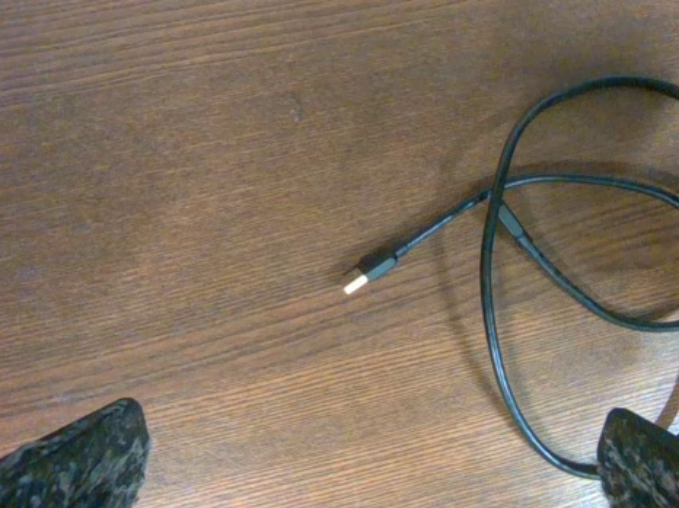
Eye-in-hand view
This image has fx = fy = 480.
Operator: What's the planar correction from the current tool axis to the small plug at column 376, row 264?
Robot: 0.3 cm left, 4.1 cm down
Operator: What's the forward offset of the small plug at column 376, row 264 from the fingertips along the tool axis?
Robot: 15.8 cm
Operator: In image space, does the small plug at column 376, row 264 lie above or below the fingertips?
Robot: above
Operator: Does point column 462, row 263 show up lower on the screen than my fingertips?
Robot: no
